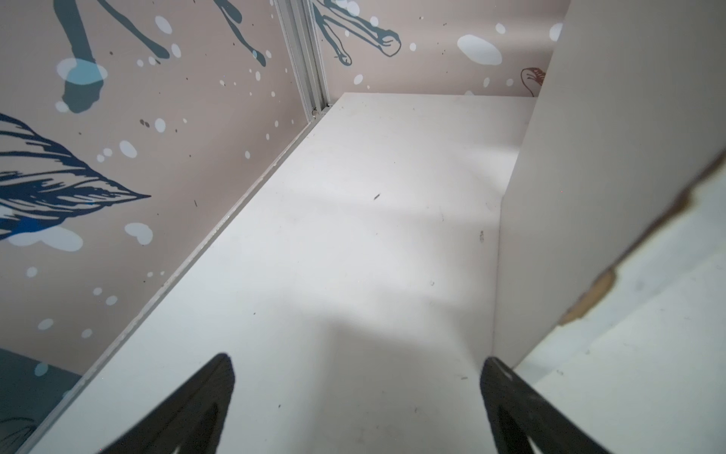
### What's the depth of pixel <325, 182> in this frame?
28.6 cm

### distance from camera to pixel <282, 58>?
40.3 cm

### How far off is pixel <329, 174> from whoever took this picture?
29.6 cm

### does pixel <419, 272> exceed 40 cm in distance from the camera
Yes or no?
no

